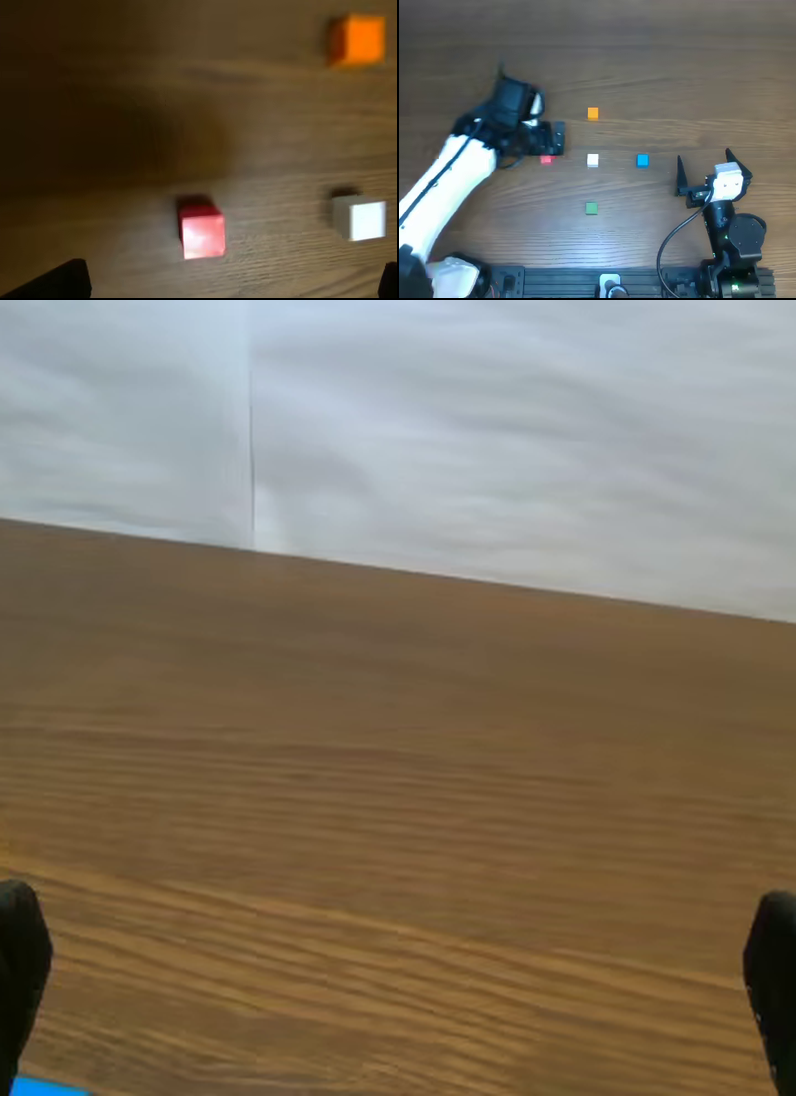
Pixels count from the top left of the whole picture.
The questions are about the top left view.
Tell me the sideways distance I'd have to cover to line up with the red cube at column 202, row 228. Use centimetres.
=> 2.2 cm left
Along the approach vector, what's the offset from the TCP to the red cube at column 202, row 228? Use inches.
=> 2.9 in
